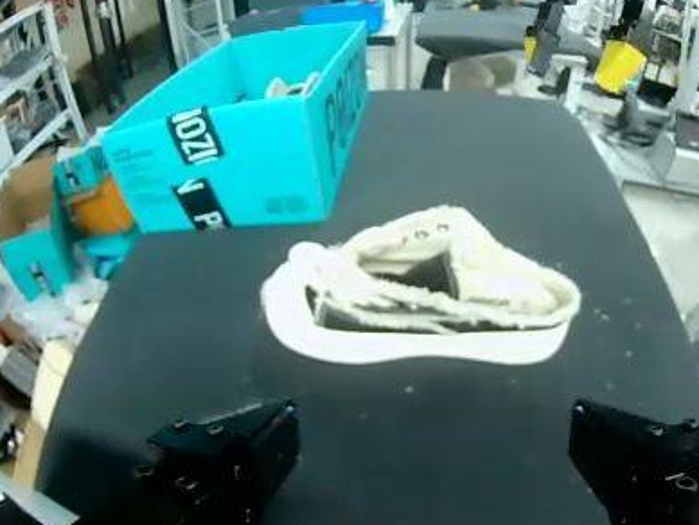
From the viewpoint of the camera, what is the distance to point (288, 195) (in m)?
0.420

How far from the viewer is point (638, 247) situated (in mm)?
354

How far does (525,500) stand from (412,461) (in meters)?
0.089

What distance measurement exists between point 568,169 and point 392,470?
0.465m

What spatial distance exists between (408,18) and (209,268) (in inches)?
60.55

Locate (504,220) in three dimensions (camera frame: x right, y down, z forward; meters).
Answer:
(0.176, -0.050, 0.411)

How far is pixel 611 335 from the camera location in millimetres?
285

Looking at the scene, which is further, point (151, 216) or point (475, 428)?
point (151, 216)

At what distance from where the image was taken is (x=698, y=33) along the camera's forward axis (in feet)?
3.469

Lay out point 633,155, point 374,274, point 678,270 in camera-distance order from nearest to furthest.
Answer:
point 374,274 < point 678,270 < point 633,155

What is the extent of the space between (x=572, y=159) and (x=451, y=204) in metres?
0.236

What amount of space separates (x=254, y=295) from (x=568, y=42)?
4.640ft

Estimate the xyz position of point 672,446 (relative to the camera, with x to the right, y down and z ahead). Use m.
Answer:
(0.065, 0.039, 0.051)

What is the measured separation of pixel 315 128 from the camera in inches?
14.76

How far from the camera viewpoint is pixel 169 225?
47.3cm

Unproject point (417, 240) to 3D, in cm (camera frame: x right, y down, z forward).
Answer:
(5.3, -1.8, 29.4)

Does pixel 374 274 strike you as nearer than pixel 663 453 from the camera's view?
No

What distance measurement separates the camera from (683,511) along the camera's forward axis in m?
0.035

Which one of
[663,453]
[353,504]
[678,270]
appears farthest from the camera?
[678,270]

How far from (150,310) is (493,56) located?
123.4cm

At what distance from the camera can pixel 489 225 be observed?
407 millimetres

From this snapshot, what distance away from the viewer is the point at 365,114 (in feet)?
2.110
